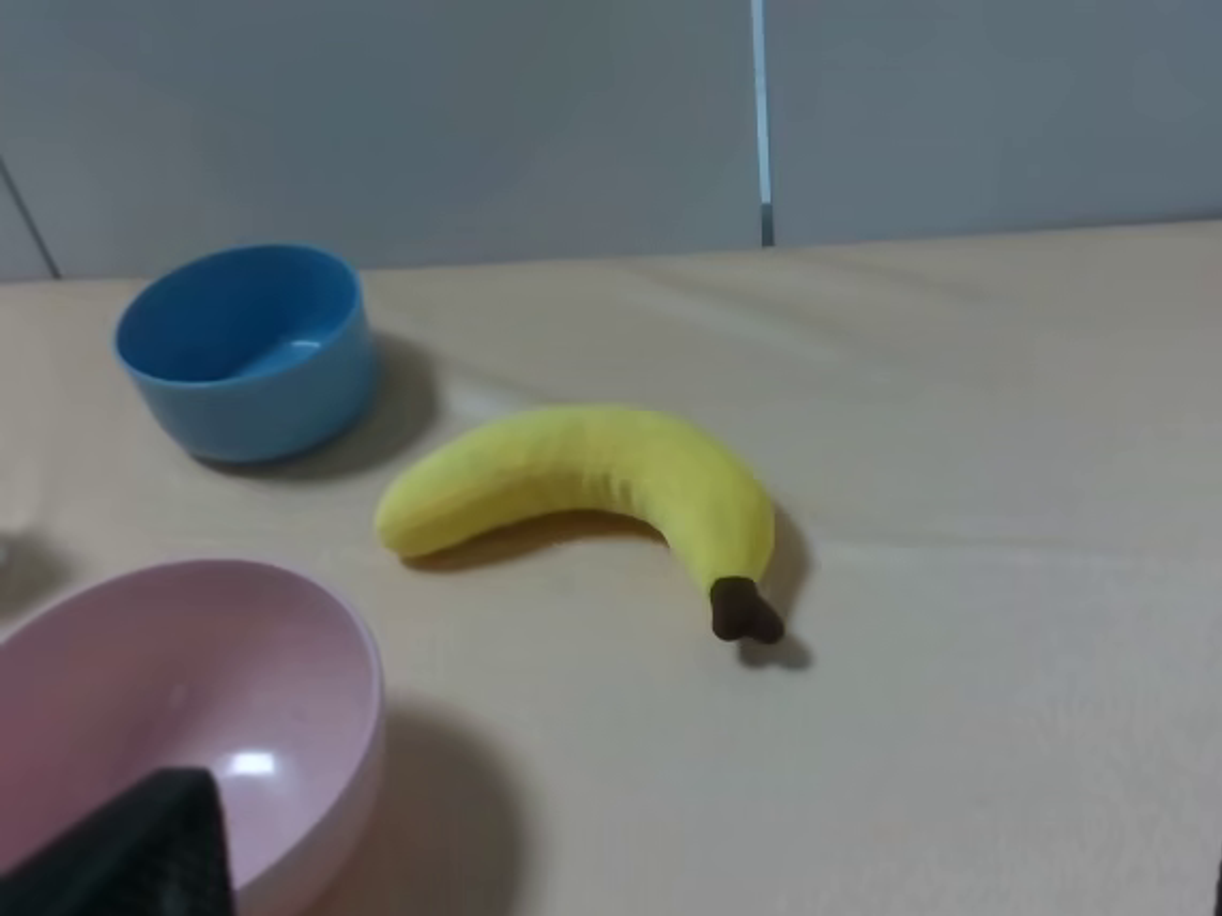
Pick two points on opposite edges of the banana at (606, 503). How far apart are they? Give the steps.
Real size ≈ 15.0 cm
Edges: (426, 458), (770, 545)
Apparent size = sqrt((770 - 426)^2 + (545 - 458)^2) = 355 px
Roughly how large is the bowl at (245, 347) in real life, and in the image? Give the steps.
Real size ≈ 10.0 cm
Edges: (136, 381), (367, 328)
Apparent size = sqrt((367 - 136)^2 + (381 - 328)^2) = 237 px
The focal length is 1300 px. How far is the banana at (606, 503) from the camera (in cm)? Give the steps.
Depth = focal length * real size / apparent size = 1300 * 15.0 / 355 = 54.9 cm
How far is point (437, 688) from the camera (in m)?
0.507
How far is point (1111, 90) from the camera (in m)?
0.640
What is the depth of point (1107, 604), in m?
0.509
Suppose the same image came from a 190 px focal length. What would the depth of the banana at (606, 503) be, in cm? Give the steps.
Depth = focal length * real size / apparent size = 190 * 15.0 / 355 = 8.0 cm
